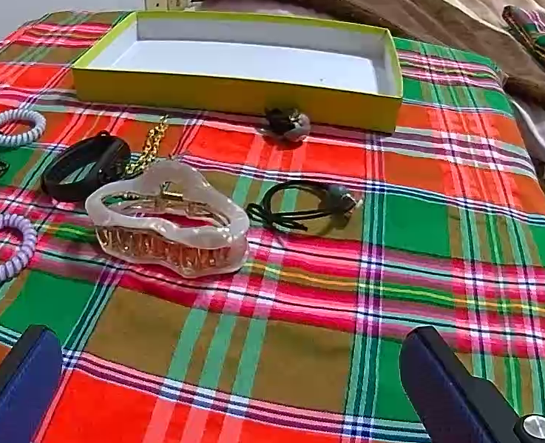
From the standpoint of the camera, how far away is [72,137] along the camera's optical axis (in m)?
0.329

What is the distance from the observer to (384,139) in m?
0.342

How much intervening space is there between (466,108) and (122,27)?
0.351 metres

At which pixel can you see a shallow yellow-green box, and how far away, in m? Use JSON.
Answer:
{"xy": [231, 86], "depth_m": 0.337}

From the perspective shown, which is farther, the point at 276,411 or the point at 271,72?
the point at 271,72

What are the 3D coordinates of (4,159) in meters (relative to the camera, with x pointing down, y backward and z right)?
(-0.047, -0.307, -0.206)

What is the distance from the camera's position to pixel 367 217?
0.279 meters

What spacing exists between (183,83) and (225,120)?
4.4cm

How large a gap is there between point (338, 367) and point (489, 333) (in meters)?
0.088

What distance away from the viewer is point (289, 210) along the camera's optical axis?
280 millimetres

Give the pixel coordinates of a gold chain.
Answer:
(149, 149)

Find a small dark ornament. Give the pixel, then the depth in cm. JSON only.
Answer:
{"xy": [284, 123], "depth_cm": 32.6}

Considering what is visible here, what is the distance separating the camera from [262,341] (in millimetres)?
215

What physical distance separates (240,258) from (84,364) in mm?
97

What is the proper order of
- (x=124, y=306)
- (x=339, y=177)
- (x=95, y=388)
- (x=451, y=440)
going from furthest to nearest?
1. (x=339, y=177)
2. (x=124, y=306)
3. (x=95, y=388)
4. (x=451, y=440)

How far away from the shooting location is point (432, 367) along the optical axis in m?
0.099

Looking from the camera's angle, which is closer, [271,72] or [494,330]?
[494,330]

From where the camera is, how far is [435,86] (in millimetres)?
413

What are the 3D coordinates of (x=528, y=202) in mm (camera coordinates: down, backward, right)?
(-12, -295, 188)

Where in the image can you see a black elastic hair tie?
(301,208)

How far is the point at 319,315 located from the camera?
0.227 m
